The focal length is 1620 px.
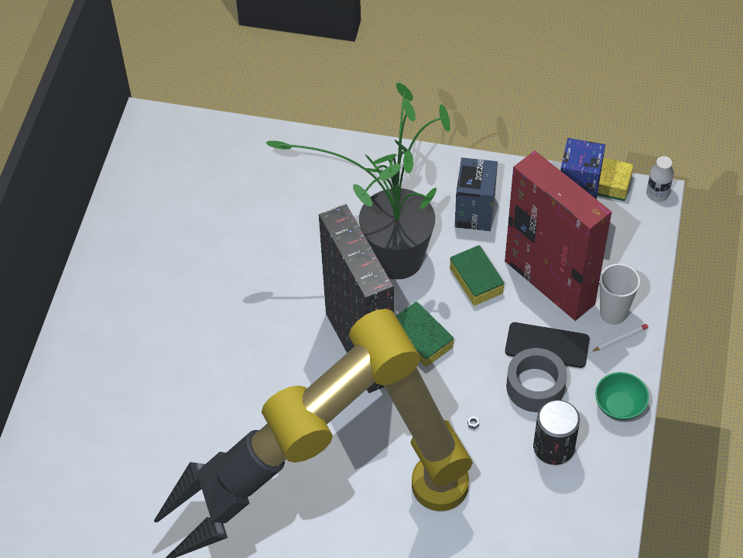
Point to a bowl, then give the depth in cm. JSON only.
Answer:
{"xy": [621, 396], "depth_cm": 294.2}

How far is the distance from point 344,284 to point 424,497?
15.57 inches

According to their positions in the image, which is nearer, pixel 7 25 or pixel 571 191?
pixel 571 191

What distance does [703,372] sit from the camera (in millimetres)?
3900

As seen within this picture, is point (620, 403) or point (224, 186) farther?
point (224, 186)

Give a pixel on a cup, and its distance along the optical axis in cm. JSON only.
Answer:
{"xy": [617, 292], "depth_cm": 303.4}

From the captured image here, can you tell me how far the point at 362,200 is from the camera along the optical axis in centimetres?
277.3

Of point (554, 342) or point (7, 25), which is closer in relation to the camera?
point (554, 342)

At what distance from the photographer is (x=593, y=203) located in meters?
2.824

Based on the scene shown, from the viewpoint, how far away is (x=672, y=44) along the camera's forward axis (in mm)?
4493

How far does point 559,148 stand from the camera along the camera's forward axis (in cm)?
429.3

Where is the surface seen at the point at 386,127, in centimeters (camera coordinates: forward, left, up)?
(434.3, -4.1, 40.6)

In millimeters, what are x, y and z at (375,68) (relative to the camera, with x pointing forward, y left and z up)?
(4461, -12, 580)

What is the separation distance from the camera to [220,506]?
7.917ft

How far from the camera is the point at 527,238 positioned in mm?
2991

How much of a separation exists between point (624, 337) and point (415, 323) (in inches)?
15.41

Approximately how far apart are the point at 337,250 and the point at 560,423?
1.600 ft

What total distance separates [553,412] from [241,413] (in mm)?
569

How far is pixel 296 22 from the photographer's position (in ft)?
14.749
